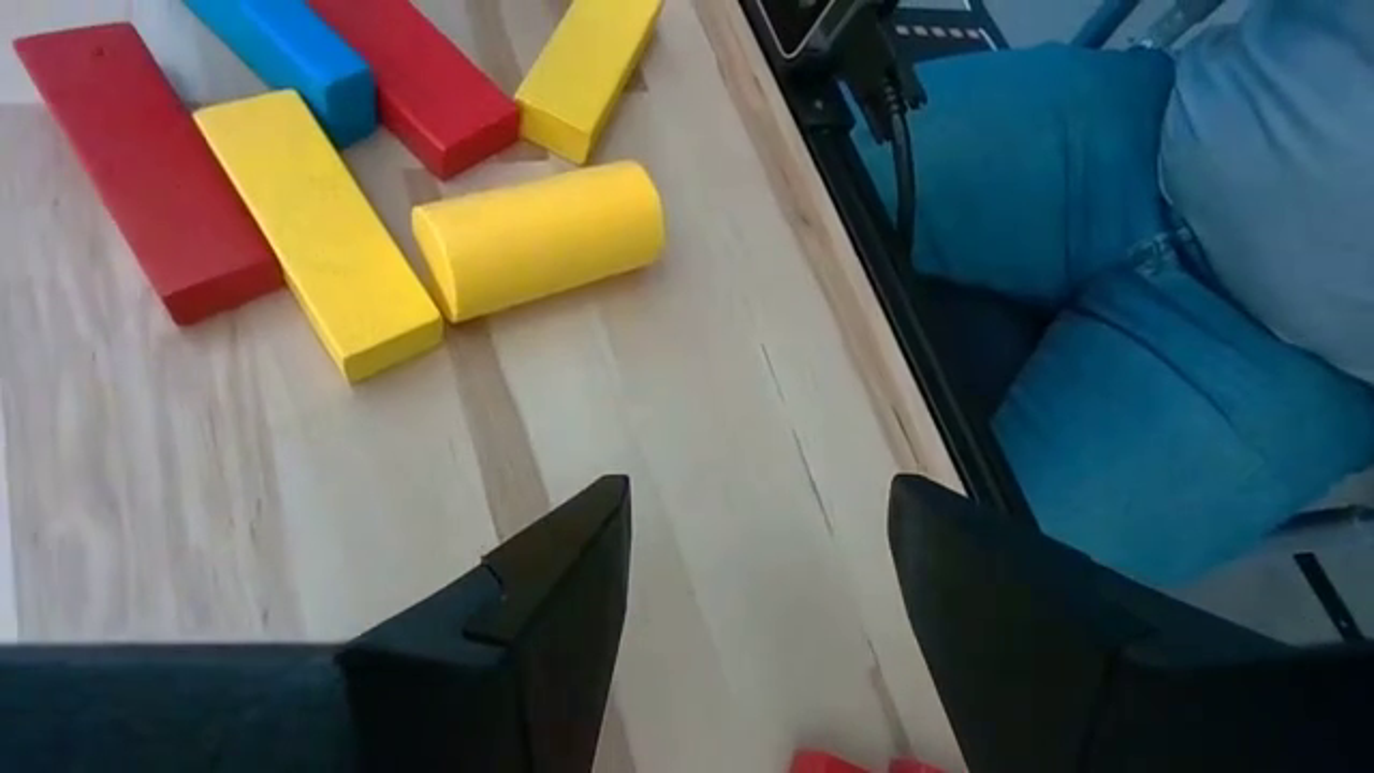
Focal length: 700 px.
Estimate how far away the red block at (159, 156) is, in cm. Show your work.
True size ≈ 2.5 cm
Opposite edges: (100, 191), (200, 133)
Apparent size = √((200 − 100)² + (191 − 133)²) = 116 px
Depth = focal length × true size ÷ apparent size = 700 × 2.5 ÷ 116 = 15.1 cm
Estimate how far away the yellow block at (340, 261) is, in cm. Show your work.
True size ≈ 7.8 cm
Opposite edges: (243, 99), (400, 360)
Apparent size = √((400 − 243)² + (360 − 99)²) = 305 px
Depth = focal length × true size ÷ apparent size = 700 × 7.8 ÷ 305 = 17.9 cm
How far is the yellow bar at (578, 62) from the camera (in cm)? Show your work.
True size ≈ 2.7 cm
Opposite edges: (545, 45), (624, 85)
Apparent size = √((624 − 545)² + (85 − 45)²) = 89 px
Depth = focal length × true size ÷ apparent size = 700 × 2.7 ÷ 89 = 21.2 cm
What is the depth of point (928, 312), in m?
0.24
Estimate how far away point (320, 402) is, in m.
0.17
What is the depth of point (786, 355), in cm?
21.6
